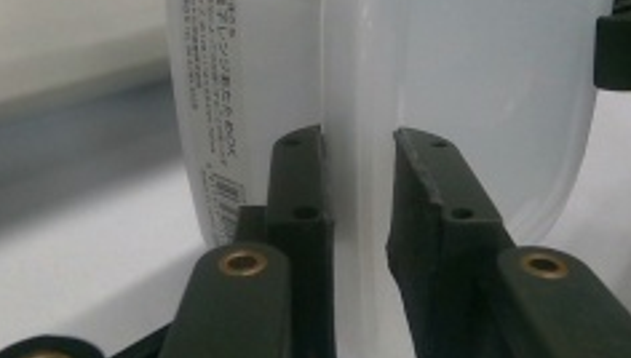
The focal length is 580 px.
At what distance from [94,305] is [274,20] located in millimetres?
115

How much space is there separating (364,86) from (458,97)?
5.8cm

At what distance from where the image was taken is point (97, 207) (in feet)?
0.68

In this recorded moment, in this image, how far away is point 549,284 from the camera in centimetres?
7.2

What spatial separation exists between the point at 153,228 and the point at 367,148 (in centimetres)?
12.5

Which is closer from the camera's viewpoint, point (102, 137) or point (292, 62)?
point (292, 62)

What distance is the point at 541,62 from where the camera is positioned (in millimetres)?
171

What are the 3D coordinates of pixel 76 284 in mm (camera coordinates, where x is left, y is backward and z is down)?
(77, -187, 34)

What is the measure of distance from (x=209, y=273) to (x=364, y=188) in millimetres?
43

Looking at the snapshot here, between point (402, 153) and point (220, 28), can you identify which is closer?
point (402, 153)

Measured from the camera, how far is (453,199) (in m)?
0.09

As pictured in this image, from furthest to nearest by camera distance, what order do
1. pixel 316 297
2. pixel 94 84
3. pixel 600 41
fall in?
pixel 94 84
pixel 600 41
pixel 316 297

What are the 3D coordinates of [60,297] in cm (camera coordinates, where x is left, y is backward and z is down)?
(8.1, -18.3, 3.8)

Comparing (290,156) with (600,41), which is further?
(600,41)

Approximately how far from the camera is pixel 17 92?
207 millimetres

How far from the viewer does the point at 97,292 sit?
0.19 m

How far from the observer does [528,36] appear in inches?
6.47

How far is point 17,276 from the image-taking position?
0.597ft

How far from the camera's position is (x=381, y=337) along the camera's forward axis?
4.68 inches

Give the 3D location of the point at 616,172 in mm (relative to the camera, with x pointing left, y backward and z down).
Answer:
(-178, -341, -4)

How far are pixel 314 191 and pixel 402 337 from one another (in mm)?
54

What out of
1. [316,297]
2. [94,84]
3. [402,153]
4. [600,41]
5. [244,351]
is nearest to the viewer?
[244,351]

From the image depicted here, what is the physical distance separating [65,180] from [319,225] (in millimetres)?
157
